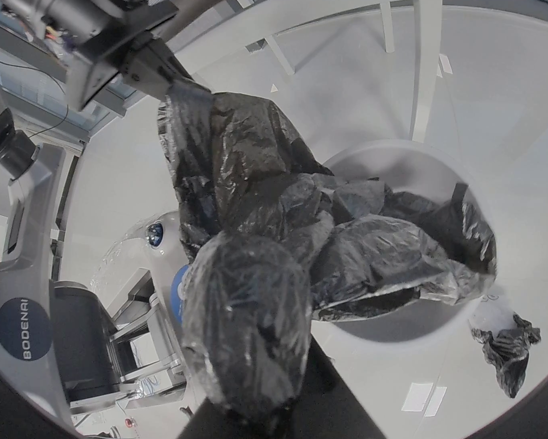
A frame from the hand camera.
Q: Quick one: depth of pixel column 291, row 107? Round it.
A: approx. 23 in
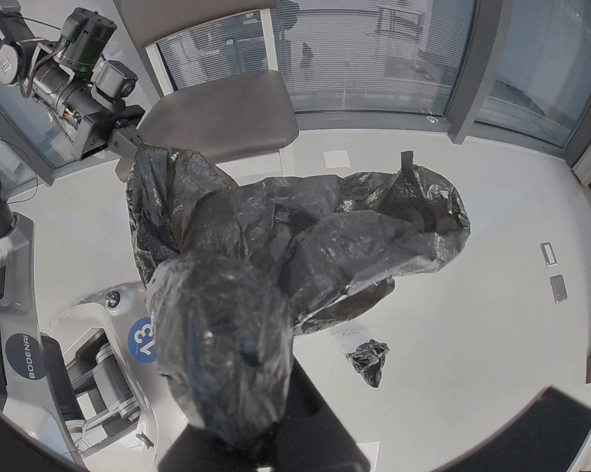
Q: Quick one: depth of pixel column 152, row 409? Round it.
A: approx. 10 in
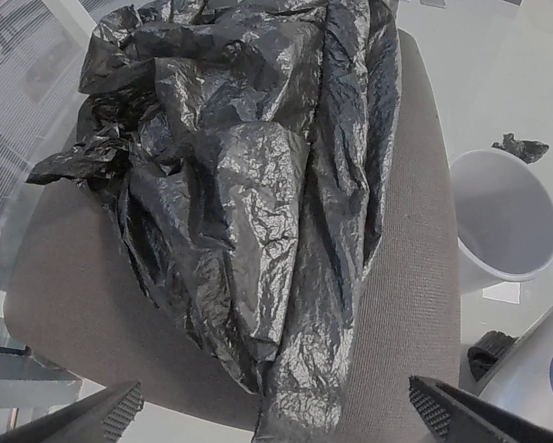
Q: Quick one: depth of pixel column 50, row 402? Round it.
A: approx. 18 in
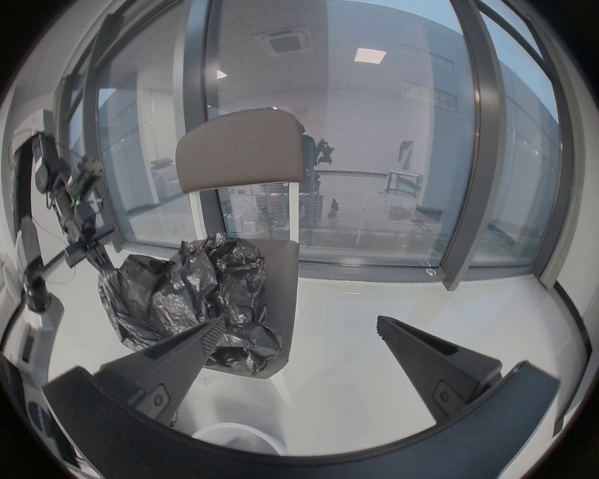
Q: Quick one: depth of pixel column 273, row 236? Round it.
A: approx. 38 in
